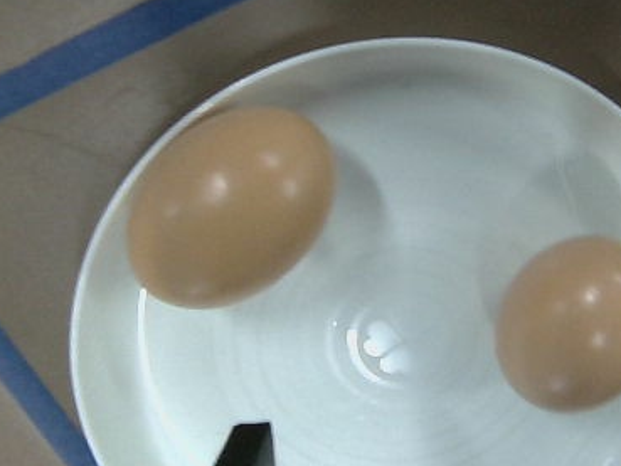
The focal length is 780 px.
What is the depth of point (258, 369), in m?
0.233
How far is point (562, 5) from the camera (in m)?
0.213
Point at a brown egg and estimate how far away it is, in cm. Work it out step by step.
Position in the image: (229, 206)
Edges: (147, 288), (312, 123)
Size in pixels = sqrt((312 - 147)**2 + (288 - 123)**2) = 233 px
Actual size ~ 5.7 cm
Depth = focal length * actual size / size in pixels = 780 * 5.7 / 233 = 19.1 cm
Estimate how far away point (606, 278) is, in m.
0.212
